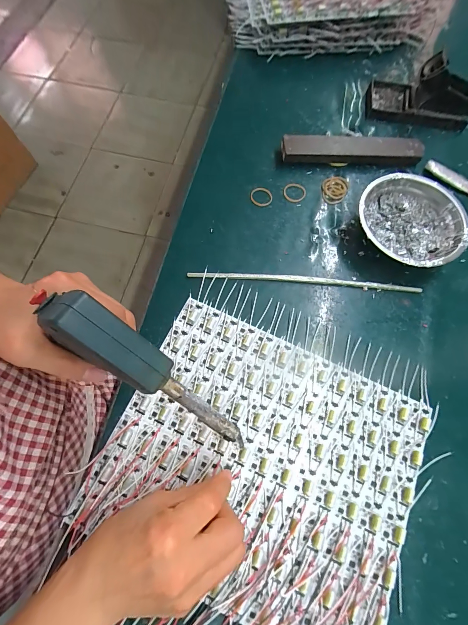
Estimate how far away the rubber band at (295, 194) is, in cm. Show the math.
Edge pixels: (282, 193), (306, 193)
Physical size: about 3.2 cm
Size in pixels = 306 - 282 = 24 px
Focal length: about 280 px
Depth = focal length * physical size / size in pixels = 280 * 3.2 / 24 = 37.3 cm
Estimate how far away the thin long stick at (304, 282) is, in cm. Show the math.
Edge pixels: (187, 272), (422, 289)
Physical size: about 28.3 cm
Size in pixels = sqrt((422 - 187)^2 + (289 - 272)^2) = 236 px
Depth = focal length * physical size / size in pixels = 280 * 28.3 / 236 = 33.6 cm
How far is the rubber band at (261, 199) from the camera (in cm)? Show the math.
Edge pixels: (249, 197), (272, 197)
Physical size: about 3.1 cm
Size in pixels = 272 - 249 = 23 px
Depth = focal length * physical size / size in pixels = 280 * 3.1 / 23 = 37.7 cm
